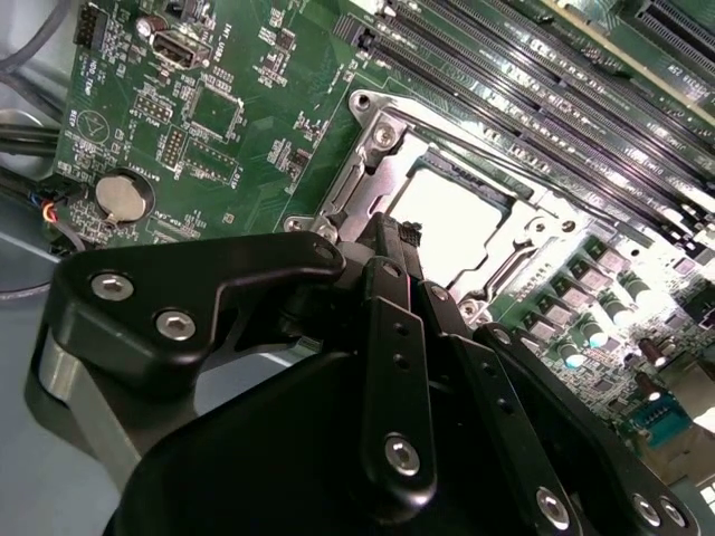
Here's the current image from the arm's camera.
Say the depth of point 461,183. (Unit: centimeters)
The depth is 16.4 centimeters.

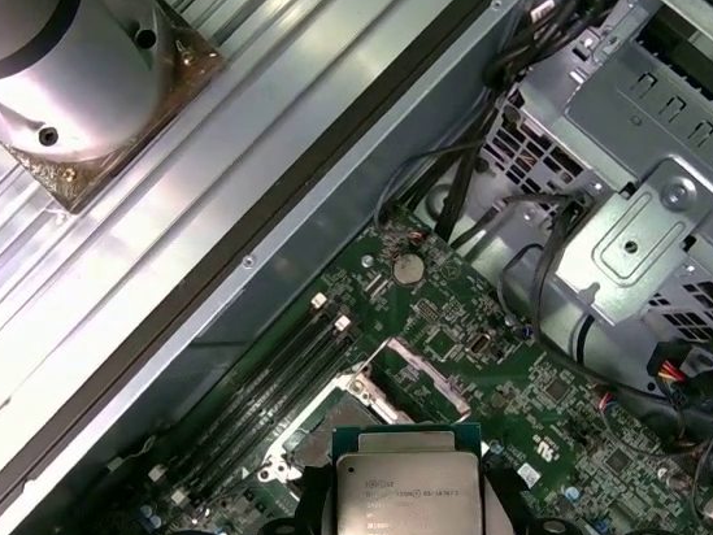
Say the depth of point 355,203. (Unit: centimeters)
The depth is 27.4 centimeters.

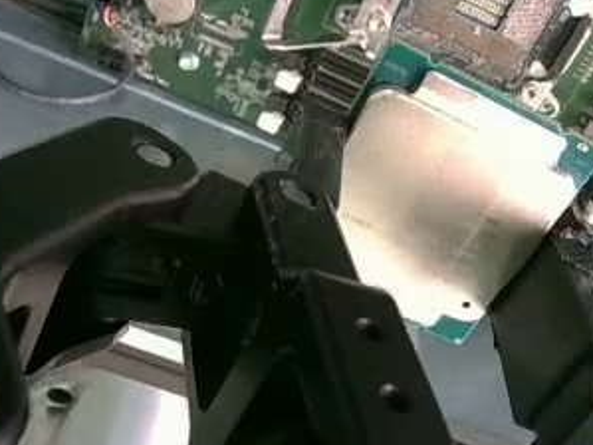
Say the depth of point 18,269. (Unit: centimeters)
The depth is 8.2 centimeters.

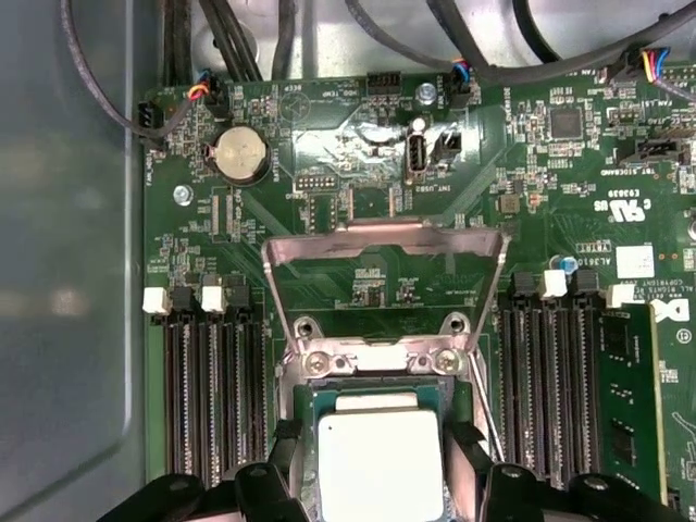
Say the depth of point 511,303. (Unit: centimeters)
The depth is 15.3 centimeters.

